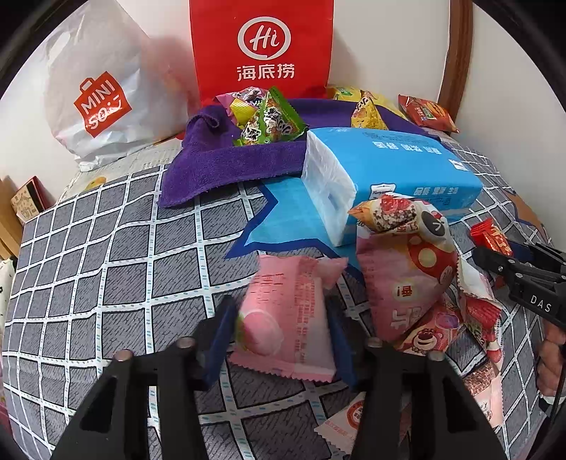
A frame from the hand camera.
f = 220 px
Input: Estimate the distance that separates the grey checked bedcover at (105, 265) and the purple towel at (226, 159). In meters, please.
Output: 0.13 m
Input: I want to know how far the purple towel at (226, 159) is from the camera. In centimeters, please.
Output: 17 cm
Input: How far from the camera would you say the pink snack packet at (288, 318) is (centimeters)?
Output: 9 cm
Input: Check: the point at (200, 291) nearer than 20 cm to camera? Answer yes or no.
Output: yes
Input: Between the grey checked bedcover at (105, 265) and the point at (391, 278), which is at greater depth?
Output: the grey checked bedcover at (105, 265)
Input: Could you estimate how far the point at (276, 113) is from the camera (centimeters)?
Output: 20 cm
